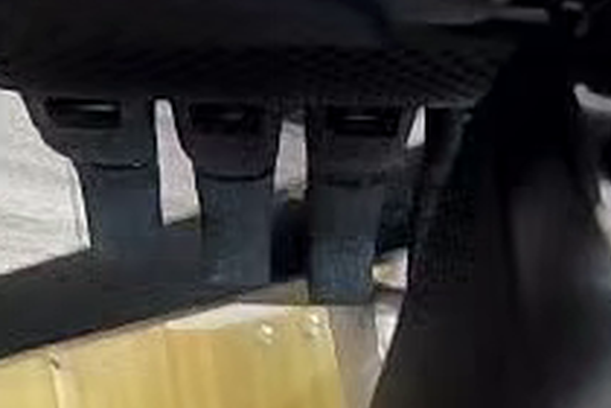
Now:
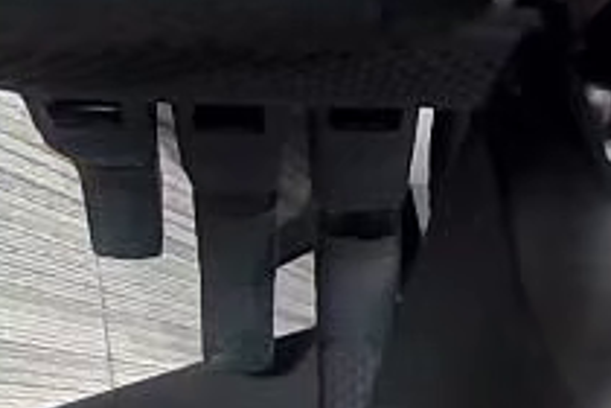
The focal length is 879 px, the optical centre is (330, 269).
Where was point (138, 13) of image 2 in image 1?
on the gripper
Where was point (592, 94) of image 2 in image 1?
on the gripper
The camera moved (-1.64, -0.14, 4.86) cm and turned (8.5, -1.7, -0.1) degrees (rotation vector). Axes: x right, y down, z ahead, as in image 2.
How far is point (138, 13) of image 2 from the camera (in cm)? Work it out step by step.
In image 1: it moves with the camera, so can't triangulate
Depth ~ 6.2 cm
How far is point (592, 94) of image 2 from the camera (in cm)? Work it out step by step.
In image 1: it moves with the camera, so can't triangulate
Depth ~ 6.2 cm
